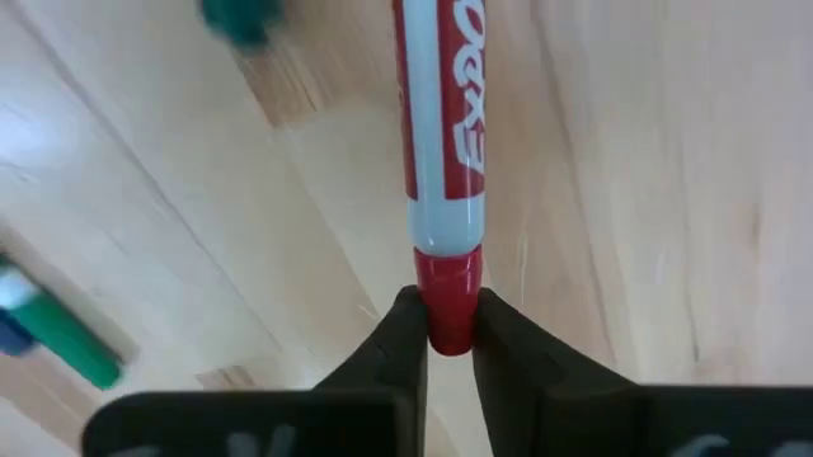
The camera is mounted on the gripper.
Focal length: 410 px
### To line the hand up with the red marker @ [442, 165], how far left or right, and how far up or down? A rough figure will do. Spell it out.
Left: zero centimetres / up: four centimetres

